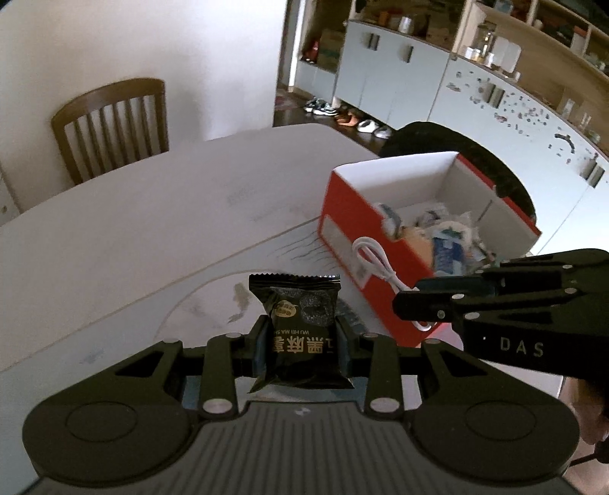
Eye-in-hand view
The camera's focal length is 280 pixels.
Prompt: Camera distance of point (x=335, y=218)?
A. 0.348 m
B. 0.566 m
C. 1.497 m
D. 0.920 m
Response: A.

Prompt: How far does point (x=190, y=260) lie from the point of view of this shot?
A. 0.702 m
B. 1.445 m
C. 0.341 m
Response: C.

Prompt: From where the camera stands, is point (x=390, y=109) or point (x=59, y=293) closer?
A. point (x=390, y=109)
B. point (x=59, y=293)
Response: B.

